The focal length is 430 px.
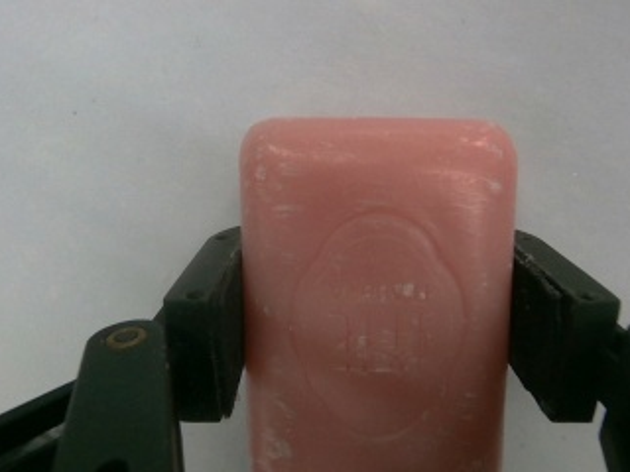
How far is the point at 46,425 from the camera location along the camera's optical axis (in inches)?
2.47

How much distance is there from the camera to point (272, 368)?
7.3 centimetres

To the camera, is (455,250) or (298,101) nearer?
(455,250)

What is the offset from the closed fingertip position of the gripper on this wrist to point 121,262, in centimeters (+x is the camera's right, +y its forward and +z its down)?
(-6.4, 0.0, 0.0)

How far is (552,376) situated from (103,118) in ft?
0.368

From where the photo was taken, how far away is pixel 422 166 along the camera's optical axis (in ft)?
0.214

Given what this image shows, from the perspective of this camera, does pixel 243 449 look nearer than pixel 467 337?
No

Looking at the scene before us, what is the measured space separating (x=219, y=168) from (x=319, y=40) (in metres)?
0.039

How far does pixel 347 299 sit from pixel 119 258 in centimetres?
7.1

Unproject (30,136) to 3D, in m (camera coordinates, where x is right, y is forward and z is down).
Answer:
(-0.072, 0.111, -0.025)

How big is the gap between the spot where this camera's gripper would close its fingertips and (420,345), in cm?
4.5

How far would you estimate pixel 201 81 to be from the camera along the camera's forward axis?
0.342 ft

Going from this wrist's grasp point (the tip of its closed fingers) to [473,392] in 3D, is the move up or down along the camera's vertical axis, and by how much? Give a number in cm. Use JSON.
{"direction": "down", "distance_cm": 2.0}

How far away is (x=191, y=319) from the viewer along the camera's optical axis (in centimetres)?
6.5

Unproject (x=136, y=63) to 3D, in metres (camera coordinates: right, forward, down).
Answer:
(-0.043, 0.106, -0.042)

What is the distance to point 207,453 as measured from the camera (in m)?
0.111

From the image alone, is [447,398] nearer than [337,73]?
Yes

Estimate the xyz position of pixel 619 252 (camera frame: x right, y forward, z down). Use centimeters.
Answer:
(7.2, 9.7, 0.4)

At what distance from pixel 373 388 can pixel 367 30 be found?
0.256 feet

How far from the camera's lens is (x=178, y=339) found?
66 millimetres

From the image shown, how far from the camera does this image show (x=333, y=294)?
6.8 cm

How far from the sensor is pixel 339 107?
10.1cm

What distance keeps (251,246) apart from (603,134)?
0.083 metres

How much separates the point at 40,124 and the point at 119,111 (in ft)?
0.070

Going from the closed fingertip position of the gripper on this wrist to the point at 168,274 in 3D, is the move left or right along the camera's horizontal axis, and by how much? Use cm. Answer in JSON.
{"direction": "left", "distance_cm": 5.2}
